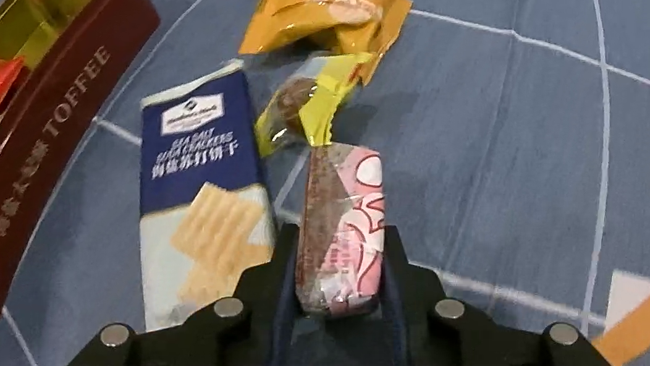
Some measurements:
Input: With y pointing up, when moving the mouse from the orange packet at (x=349, y=12) to the pink packet at (x=342, y=235), is the vertical offset positive or negative? Return JSON.
Output: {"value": "negative"}
Input: Pulled directly away from the camera, would the orange packet at (x=349, y=12) lead the way ahead of the pink packet at (x=342, y=235)? Return JSON.
Output: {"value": "yes"}
